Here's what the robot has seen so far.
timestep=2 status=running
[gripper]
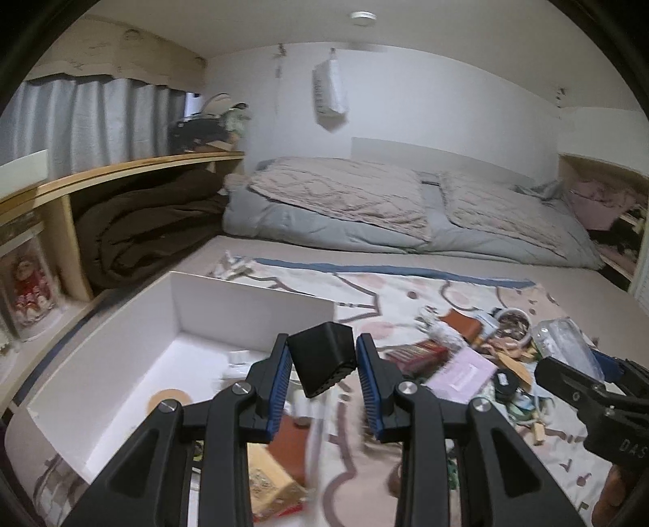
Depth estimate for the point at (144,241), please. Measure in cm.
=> 47.3 cm.
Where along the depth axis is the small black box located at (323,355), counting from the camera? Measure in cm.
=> 10.3 cm.
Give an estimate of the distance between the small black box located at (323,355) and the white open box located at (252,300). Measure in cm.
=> 25.5 cm.
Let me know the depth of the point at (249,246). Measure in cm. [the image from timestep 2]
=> 80.6 cm.
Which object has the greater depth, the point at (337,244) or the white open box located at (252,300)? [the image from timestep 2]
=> The point at (337,244).
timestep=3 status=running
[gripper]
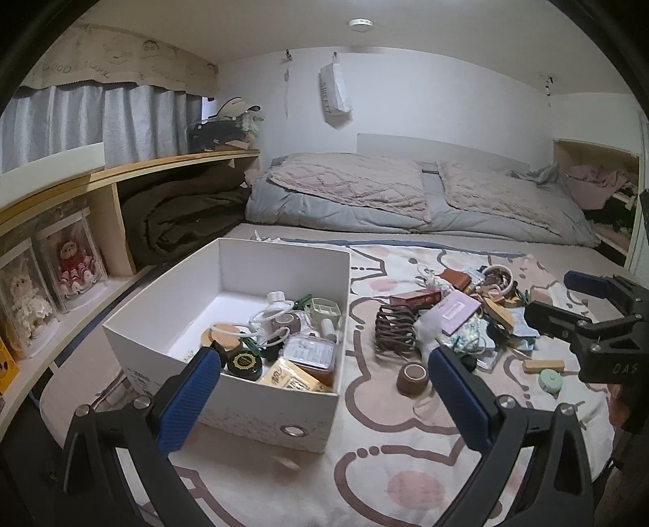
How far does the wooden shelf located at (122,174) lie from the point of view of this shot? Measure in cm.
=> 42.0 cm.
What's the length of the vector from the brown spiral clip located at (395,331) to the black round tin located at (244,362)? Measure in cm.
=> 21.9 cm.
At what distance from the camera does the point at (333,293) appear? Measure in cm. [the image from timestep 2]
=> 54.3 cm.
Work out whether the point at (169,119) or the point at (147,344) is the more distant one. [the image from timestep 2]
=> The point at (169,119).
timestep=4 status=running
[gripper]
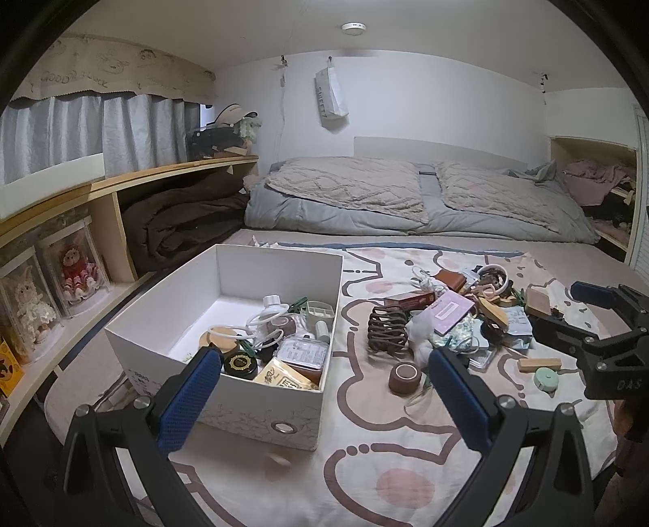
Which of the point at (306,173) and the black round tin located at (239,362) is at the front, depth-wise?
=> The black round tin located at (239,362).
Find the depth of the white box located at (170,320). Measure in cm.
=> 34.2 cm.
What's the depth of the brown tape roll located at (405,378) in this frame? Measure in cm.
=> 29.4 cm.
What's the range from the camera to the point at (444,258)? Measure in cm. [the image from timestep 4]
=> 64.8 cm.
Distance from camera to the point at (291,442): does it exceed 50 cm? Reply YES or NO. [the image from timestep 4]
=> NO.
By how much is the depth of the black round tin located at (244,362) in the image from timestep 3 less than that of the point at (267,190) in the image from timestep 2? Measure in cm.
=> 51.5 cm.
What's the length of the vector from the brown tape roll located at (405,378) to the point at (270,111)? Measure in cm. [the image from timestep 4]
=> 145.6 cm.
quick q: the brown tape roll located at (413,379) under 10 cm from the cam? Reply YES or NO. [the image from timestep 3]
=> NO.
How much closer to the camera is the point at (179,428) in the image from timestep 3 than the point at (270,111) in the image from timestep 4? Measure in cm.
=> 111.1 cm.
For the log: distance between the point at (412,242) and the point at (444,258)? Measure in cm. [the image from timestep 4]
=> 24.8 cm.
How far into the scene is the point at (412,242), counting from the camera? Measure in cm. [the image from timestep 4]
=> 88.2 cm.
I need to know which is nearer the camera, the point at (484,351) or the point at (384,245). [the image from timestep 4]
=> The point at (484,351).
